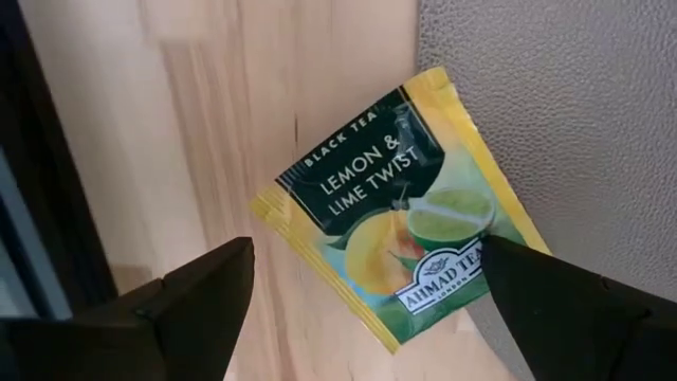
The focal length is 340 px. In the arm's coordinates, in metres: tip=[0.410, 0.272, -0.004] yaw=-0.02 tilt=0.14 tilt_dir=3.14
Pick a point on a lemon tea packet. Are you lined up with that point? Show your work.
Lemon tea packet: at (394, 217)
Spot straight below the gripper: (372, 253)
Gap right in the image ~ 0.006 m
Gap up in the image ~ 0.014 m
Image right, in the arm's axes = (cos(yaw), sin(yaw)) = (cos(-0.02), sin(-0.02)) = (1.000, -0.020)
Image up, in the arm's axes = (-sin(yaw), cos(yaw)) = (0.020, 1.000)
Move = gap right * image right + gap up * image up = 0.006 * (1.000, -0.020) + 0.014 * (0.020, 1.000) = (0.006, 0.014) m
Target = tip + move = (0.410, 0.272) + (0.006, 0.014) = (0.416, 0.286) m
Distance to move = sqrt(0.006**2 + 0.014**2) = 0.015 m
Lined up (within 0.02 m)? 0.015 < 0.02, so yes
